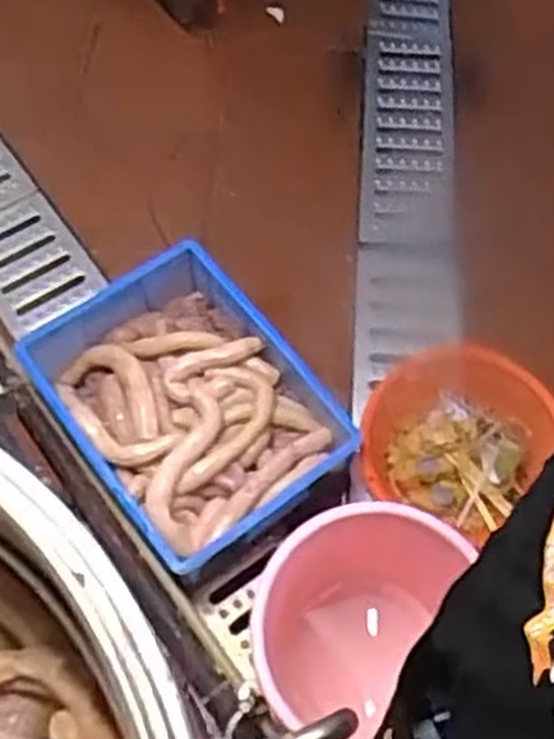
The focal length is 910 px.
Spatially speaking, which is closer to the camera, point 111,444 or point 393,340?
point 111,444

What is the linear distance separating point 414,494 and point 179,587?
411 millimetres

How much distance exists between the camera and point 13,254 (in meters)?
1.808

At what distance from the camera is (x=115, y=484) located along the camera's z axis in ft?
4.660

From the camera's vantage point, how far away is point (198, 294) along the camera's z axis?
5.342 feet

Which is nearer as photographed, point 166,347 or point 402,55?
point 166,347

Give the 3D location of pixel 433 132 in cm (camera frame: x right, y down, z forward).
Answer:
(35.6, -54.1, 201.7)

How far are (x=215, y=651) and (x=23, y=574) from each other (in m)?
0.841

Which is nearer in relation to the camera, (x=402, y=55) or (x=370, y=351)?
(x=370, y=351)

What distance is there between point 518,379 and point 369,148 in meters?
0.703

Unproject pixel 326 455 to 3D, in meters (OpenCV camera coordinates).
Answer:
(0.082, 0.140, 1.509)

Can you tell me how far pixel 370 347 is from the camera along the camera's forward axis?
1697mm

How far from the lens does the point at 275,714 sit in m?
1.260

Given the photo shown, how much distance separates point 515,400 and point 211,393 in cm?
53.4

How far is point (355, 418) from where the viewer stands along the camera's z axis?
1.602 m

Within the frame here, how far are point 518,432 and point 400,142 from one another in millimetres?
744

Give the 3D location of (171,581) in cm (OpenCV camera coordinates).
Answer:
(-15.8, 32.0, 141.8)

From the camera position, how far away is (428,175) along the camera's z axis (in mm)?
1931

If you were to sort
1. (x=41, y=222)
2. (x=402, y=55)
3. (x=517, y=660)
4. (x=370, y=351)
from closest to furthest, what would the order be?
1. (x=517, y=660)
2. (x=370, y=351)
3. (x=41, y=222)
4. (x=402, y=55)

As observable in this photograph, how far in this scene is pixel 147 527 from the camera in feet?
4.492

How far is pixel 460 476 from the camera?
1.542 m

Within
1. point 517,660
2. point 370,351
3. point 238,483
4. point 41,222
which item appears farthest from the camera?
point 41,222

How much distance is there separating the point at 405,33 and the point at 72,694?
2014 millimetres
